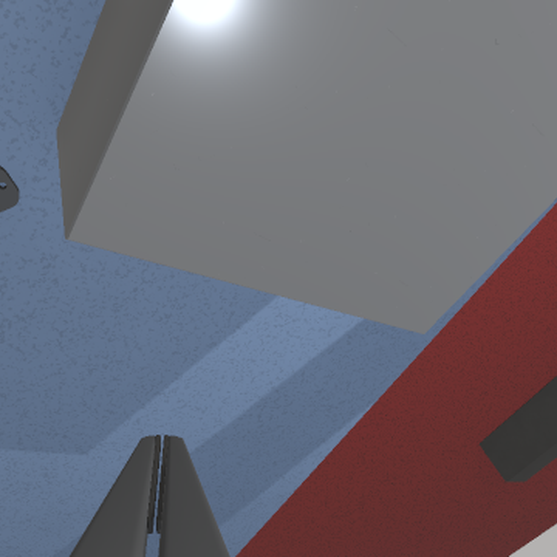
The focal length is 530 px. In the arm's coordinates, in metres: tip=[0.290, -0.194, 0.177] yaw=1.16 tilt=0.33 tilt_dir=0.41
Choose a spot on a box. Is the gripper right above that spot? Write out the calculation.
Box: at (350, 135)
Where the gripper would land: (102, 156)
Offset right in the picture ≈ 0.084 m
Offset up in the picture ≈ 0.046 m
Picture right, in the arm's axes = (cos(yaw), sin(yaw)) = (cos(1.16), sin(1.16)) = (0.399, 0.917)
Picture up, in the arm's axes = (-sin(yaw), cos(yaw)) = (-0.917, 0.399)
Move = offset right · picture right + offset up · picture up = 0.084 · (0.399, 0.917) + 0.046 · (-0.917, 0.399) = (-0.009, 0.095) m
Goal = tip + move = (0.290, -0.194) + (-0.009, 0.095) = (0.281, -0.099) m
Length of the move = √((-0.009)² + 0.095²) = 0.095 m
Lined up (within 0.02 m)? 0.095 ≥ 0.02, so no
